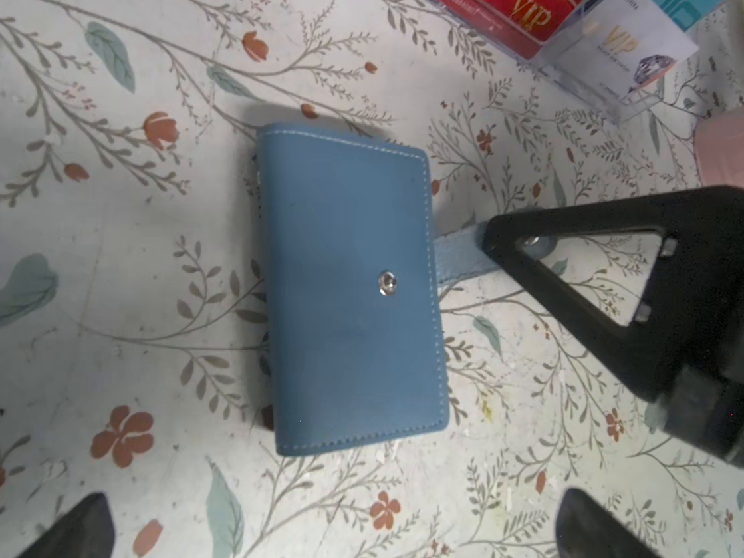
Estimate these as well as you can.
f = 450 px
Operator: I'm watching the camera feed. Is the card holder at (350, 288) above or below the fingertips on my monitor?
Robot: above
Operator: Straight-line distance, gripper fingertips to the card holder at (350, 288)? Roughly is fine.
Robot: 8 cm
